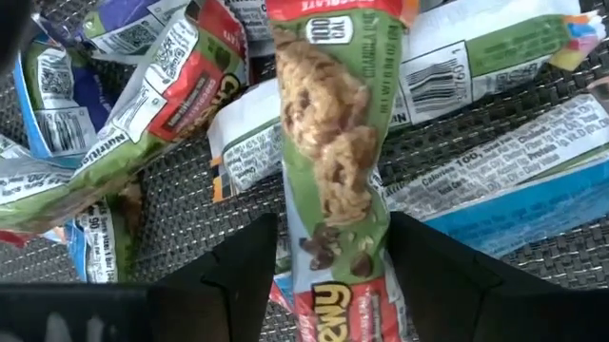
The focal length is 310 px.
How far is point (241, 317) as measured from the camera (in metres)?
0.068

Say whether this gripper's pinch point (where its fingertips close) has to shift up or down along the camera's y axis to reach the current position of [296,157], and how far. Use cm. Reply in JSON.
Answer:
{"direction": "up", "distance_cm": 2.4}

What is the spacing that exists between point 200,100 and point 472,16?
0.280 feet

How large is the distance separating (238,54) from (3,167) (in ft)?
0.286

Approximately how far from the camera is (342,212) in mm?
84

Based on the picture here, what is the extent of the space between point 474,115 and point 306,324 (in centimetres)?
8.9

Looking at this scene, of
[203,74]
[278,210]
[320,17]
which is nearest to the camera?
[320,17]

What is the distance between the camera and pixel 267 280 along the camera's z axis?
9.1 cm

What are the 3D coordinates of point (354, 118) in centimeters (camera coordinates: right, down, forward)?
(1.2, -1.4, 7.9)

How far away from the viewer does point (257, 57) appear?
0.396ft

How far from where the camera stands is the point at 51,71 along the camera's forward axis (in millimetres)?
120

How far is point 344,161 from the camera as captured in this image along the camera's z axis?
81 mm

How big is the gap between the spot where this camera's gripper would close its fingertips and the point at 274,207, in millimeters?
30

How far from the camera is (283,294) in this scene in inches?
4.50

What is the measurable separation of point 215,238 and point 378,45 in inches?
4.07

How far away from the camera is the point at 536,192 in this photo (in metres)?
0.087

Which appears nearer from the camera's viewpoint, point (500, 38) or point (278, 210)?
point (500, 38)

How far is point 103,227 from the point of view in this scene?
128 millimetres

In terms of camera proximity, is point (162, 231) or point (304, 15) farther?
point (162, 231)

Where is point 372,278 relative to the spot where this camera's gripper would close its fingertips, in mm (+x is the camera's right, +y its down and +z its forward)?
(9, 11, -20)

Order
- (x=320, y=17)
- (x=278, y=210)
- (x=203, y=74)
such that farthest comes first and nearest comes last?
1. (x=278, y=210)
2. (x=203, y=74)
3. (x=320, y=17)

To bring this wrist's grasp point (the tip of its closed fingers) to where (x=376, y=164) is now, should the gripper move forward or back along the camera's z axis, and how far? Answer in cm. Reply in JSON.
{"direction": "back", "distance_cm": 2.2}

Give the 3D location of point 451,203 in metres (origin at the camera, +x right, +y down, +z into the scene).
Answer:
(0.044, 0.009, 0.094)

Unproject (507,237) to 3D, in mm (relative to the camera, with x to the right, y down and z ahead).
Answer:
(61, 19, 92)

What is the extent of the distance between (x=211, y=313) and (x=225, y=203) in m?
0.085

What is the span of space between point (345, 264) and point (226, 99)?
7.0 cm

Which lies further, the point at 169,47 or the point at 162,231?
the point at 162,231
